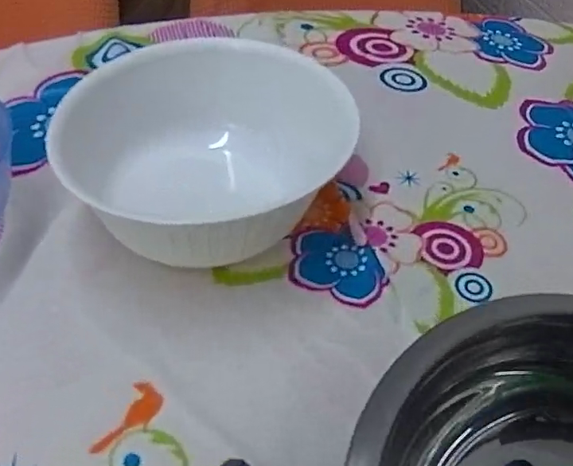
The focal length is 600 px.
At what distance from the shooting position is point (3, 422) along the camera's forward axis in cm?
17.8

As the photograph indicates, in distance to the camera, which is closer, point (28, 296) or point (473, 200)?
point (28, 296)

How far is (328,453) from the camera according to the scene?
177 mm

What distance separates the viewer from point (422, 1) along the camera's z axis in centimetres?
80.2

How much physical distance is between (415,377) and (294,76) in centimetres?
14.8

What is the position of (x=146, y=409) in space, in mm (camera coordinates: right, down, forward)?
(-47, 56, 185)

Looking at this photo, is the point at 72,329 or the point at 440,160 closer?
the point at 72,329

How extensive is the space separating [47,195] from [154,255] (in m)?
0.081

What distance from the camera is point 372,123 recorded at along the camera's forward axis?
0.300 meters

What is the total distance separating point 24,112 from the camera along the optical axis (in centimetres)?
29.3

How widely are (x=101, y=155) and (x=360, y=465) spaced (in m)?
0.167

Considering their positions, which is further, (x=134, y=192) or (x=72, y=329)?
(x=134, y=192)

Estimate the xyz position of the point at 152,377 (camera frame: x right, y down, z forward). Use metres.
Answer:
(-0.046, 0.047, 0.193)

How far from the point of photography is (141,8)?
36.58 inches

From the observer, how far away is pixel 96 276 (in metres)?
0.222

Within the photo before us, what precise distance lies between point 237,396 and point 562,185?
19.6 centimetres

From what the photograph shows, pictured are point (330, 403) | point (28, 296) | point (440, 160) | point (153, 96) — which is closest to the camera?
point (330, 403)

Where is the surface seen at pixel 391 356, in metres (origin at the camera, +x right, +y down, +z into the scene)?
(0.037, 0.043, 0.203)

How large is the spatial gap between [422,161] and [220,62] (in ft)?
0.351

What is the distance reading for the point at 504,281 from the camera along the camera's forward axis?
0.231m

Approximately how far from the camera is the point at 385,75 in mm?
334

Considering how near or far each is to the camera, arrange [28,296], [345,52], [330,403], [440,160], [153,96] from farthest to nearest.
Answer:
1. [345,52]
2. [440,160]
3. [153,96]
4. [28,296]
5. [330,403]

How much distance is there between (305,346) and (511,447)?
0.257ft
